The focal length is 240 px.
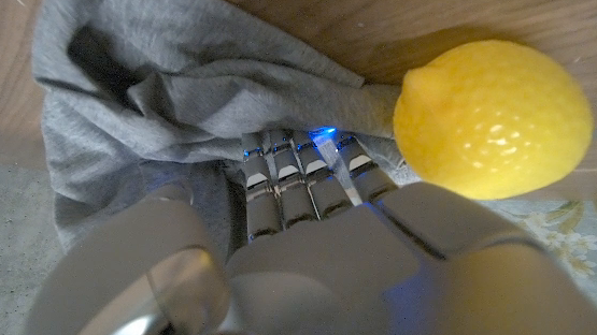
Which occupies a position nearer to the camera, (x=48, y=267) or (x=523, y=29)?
(x=523, y=29)

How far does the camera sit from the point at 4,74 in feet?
0.50

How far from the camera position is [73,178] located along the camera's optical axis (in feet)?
0.40

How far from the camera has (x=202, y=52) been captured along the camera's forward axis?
4.14 inches

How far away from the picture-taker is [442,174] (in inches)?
4.05

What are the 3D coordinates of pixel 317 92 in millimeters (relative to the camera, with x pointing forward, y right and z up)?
(115, 9, 33)

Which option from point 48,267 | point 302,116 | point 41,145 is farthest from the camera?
point 48,267

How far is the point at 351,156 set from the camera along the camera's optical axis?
112 millimetres

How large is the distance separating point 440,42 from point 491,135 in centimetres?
4.4

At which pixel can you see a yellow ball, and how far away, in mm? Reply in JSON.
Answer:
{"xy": [493, 119], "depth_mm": 89}

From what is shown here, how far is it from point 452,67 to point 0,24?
0.692ft

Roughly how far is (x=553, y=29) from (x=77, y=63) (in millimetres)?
196

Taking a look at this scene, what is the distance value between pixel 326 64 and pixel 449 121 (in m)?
0.06

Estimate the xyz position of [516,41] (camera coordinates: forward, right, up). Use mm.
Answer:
(106, 88, 48)

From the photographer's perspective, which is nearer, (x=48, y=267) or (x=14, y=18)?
(x=14, y=18)

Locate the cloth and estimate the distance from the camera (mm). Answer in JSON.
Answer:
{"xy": [164, 87], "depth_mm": 111}

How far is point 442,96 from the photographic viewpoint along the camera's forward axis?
0.10 meters

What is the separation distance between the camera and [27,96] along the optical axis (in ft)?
0.59

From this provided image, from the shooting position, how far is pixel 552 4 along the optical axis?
9.1cm
